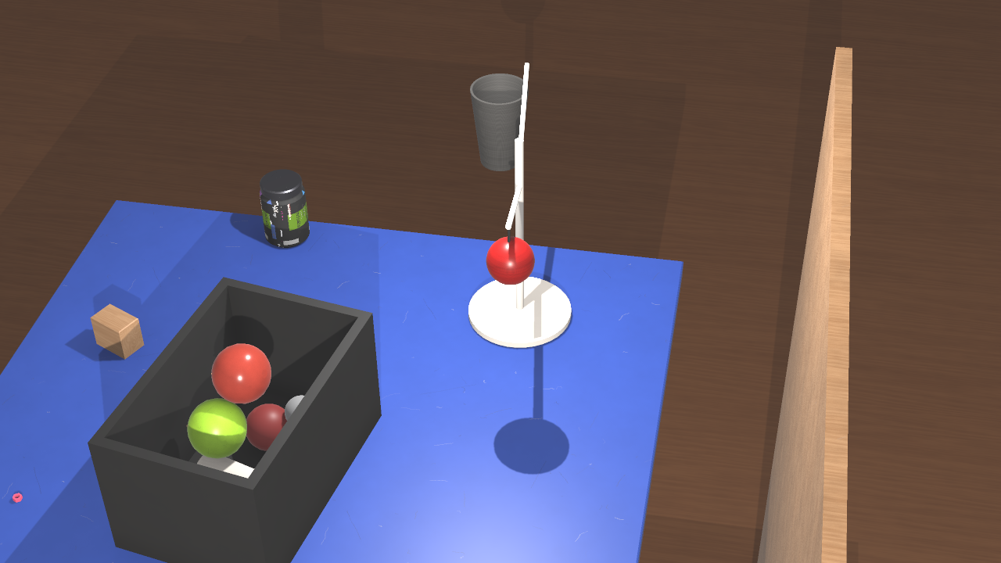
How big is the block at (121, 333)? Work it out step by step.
Physical size: about 7.6 cm
Edge pixels: (91, 317), (143, 345)
Size in the image = sqrt((143 - 91)^2 + (345 - 317)^2) = 59 px
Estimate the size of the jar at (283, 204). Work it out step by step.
Physical size: about 11.2 cm
Edge pixels: (279, 169), (289, 247)
Size in the image = sqrt((289 - 279)^2 + (247 - 169)^2) = 79 px
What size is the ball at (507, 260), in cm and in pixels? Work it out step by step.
Physical size: about 5.5 cm
Edge pixels: (486, 260), (534, 260)
Size in the image = 534 - 486 = 48 px
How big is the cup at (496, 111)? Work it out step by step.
Physical size: about 12.8 cm
Edge pixels: (496, 73), (496, 170)
Size in the image = 170 - 73 = 97 px
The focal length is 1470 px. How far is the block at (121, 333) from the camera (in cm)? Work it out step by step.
Depth = focal length * physical size / size in the image = 1470 * 7.6 / 59 = 189.4 cm
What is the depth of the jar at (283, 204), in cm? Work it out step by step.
Depth = focal length * physical size / size in the image = 1470 * 11.2 / 79 = 208.4 cm
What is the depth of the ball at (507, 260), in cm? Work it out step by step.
Depth = focal length * physical size / size in the image = 1470 * 5.5 / 48 = 168.4 cm
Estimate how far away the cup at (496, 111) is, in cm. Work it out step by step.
Depth = focal length * physical size / size in the image = 1470 * 12.8 / 97 = 194.0 cm
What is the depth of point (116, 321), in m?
1.919
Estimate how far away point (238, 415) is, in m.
1.686
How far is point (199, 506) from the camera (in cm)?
157.6
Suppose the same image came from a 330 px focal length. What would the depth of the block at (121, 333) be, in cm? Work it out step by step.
Depth = focal length * physical size / size in the image = 330 * 7.6 / 59 = 42.5 cm
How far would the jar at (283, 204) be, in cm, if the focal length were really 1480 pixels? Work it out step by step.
Depth = focal length * physical size / size in the image = 1480 * 11.2 / 79 = 209.8 cm
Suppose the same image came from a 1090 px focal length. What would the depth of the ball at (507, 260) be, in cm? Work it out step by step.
Depth = focal length * physical size / size in the image = 1090 * 5.5 / 48 = 124.9 cm
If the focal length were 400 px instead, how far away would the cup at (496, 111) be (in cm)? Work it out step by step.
Depth = focal length * physical size / size in the image = 400 * 12.8 / 97 = 52.8 cm
